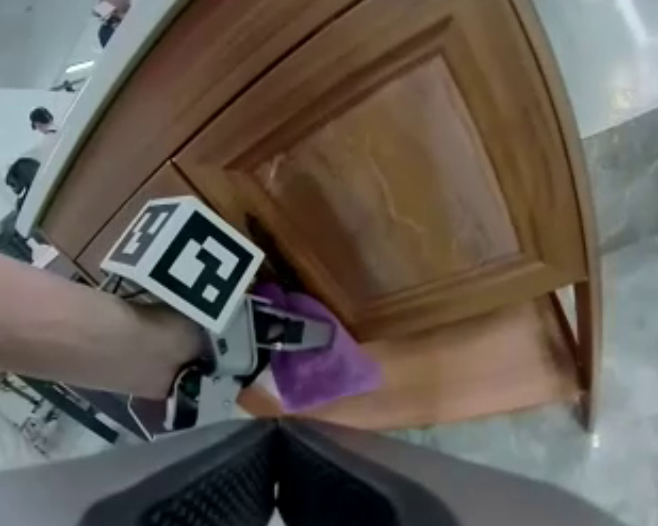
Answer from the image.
- Find the cabinet and give the pixel.
= (390, 152)
- Give me the depth of the spot at pixel (231, 277). (Unit: inches)
= 7.7
- If you stretched a string from the spot at pixel (510, 37) straight to the spot at pixel (201, 446), how long would it be? (Unit: inches)
= 10.0
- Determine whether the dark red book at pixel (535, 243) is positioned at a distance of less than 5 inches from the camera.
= Not in the image
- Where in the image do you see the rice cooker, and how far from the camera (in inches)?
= Not found
